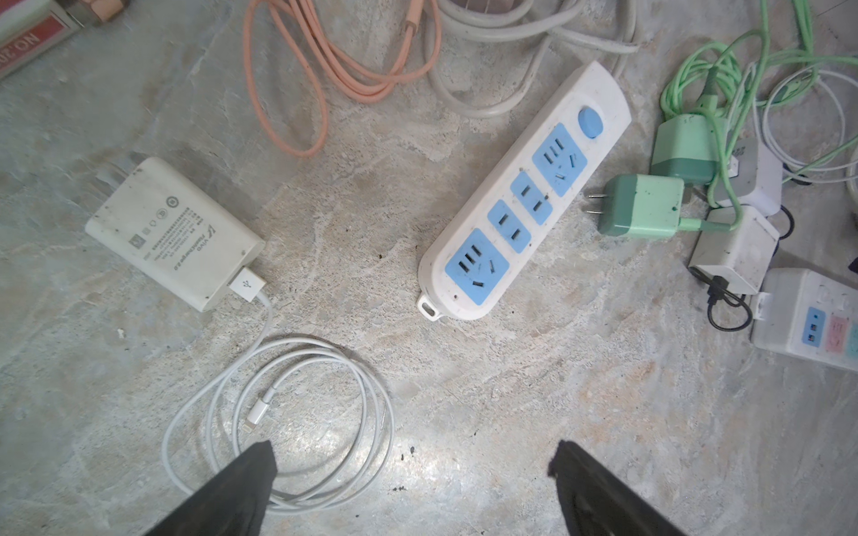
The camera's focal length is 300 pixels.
[request] Given the gripper's current pointing direction, how far ahead of the fingertips is the larger white charger at pixel x=172, y=233?
[reply] 0.079m
[request] Side offset from my fingertips to the larger white charger at pixel x=172, y=233?
[reply] left by 0.120m
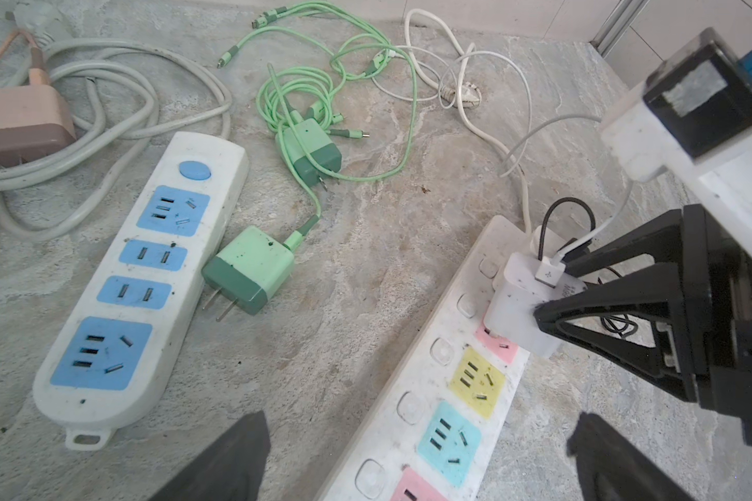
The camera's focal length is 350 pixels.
[request] Given the gripper's current pointing direction, how far ahead of the fingertips is the power strip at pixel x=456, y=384?
[reply] 0.100m
[request] Side offset from my fingertips to the power strip?
[reply] right by 0.022m
